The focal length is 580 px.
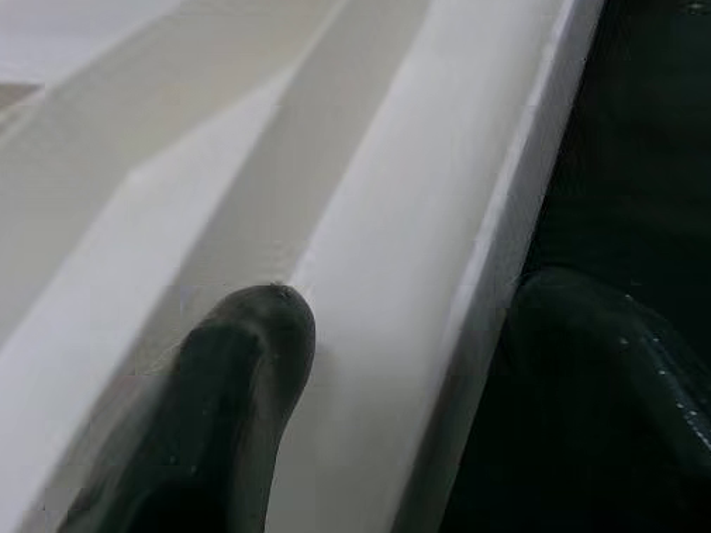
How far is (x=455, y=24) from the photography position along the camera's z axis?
0.173 m

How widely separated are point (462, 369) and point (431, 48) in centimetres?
11.4

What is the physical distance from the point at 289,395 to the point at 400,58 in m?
0.123

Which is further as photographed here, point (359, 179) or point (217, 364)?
point (359, 179)

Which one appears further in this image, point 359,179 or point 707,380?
point 359,179

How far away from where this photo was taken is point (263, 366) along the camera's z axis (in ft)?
0.236

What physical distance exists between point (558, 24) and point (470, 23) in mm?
38

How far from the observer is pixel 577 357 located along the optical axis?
76mm

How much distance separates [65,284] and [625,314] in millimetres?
145

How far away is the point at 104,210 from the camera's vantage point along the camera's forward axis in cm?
17.3

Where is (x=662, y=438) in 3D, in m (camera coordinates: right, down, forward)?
(0.033, 0.019, 0.061)

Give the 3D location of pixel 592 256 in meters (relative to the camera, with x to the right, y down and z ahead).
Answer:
(0.048, -0.002, 0.115)

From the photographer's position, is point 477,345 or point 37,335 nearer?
point 477,345

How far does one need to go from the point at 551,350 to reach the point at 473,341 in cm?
1.7

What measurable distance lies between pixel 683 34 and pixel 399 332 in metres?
0.114

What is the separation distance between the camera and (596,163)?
0.427 feet

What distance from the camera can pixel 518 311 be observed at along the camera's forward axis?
0.089 meters

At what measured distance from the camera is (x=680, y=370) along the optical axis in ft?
0.213

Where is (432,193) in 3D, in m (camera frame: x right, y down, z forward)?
(0.020, -0.019, 0.148)

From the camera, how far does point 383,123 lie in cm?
16.5

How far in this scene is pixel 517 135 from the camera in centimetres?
12.7

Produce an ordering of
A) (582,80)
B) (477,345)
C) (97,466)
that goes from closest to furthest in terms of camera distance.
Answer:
(97,466)
(477,345)
(582,80)

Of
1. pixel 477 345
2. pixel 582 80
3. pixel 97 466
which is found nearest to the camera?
pixel 97 466
